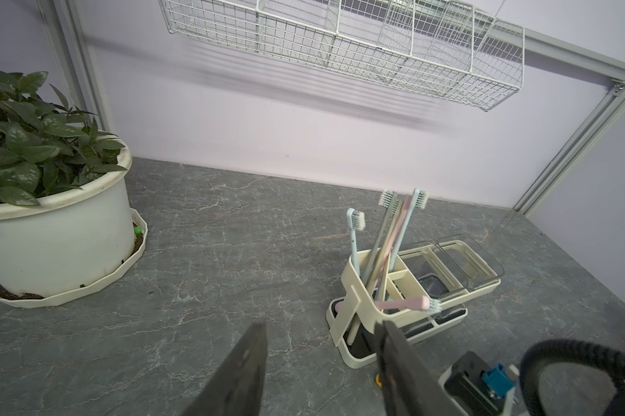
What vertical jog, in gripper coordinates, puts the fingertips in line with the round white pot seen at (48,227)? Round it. 0.04 m down
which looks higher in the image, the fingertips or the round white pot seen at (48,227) The round white pot seen at (48,227)
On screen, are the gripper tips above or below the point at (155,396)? Above
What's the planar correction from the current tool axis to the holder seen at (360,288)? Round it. 0.05 m to the right / 0.11 m down
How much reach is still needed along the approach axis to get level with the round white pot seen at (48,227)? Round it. Approx. 0.13 m
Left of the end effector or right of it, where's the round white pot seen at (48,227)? Left
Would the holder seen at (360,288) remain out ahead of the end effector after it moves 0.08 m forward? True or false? True
